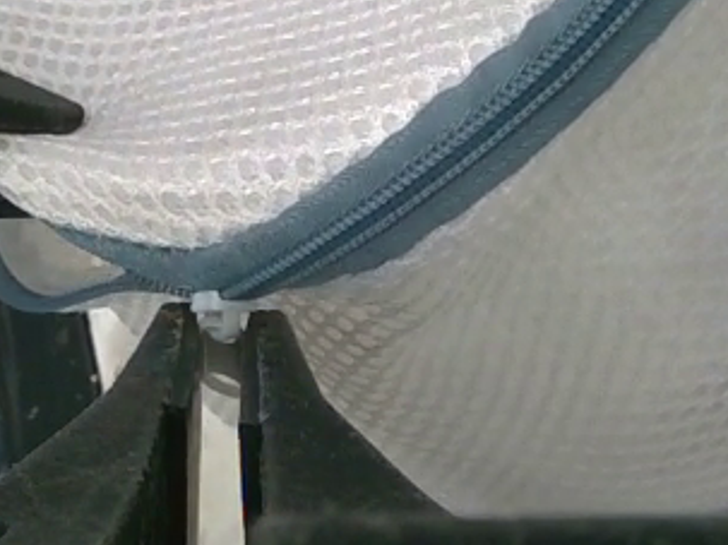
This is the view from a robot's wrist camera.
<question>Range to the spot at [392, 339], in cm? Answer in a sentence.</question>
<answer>The spot at [392, 339] appears at a camera distance of 13.8 centimetres.</answer>
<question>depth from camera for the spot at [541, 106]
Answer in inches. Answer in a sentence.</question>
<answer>From the viewpoint of this photo, the spot at [541, 106] is 4.5 inches away.</answer>
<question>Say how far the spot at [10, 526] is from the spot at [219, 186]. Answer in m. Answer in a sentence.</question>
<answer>The distance separating the spot at [10, 526] and the spot at [219, 186] is roughly 0.061 metres.</answer>
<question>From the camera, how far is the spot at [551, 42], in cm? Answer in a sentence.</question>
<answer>Seen from the camera, the spot at [551, 42] lies at a depth of 11.3 centimetres.</answer>
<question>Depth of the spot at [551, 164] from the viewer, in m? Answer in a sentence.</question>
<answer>The z-distance from the camera to the spot at [551, 164] is 0.123 metres.</answer>
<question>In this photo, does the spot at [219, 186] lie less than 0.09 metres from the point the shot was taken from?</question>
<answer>No</answer>
